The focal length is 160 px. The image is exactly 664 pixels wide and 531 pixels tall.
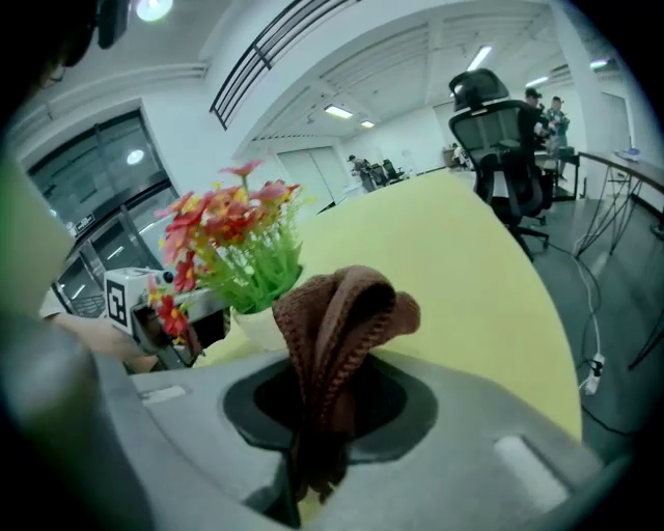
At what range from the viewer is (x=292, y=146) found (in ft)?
11.766

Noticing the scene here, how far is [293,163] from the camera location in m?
3.784

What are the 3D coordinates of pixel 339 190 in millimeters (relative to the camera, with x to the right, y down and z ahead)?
(229, -2900, 5535)

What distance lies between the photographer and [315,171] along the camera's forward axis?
14.867 feet

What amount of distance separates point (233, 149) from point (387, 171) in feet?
17.848

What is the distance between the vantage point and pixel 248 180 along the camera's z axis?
105.82 inches

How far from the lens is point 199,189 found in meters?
1.967

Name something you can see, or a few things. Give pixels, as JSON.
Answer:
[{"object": "folded brown knitted cloth", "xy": [337, 322]}, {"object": "small white flower pot", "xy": [253, 328]}, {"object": "black office chair", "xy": [503, 140]}]

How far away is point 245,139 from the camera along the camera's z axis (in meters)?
2.074

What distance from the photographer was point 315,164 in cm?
455.4

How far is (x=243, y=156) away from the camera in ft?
8.397

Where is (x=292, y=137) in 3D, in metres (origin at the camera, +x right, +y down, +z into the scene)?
(-1.163, -3.638, 3.567)
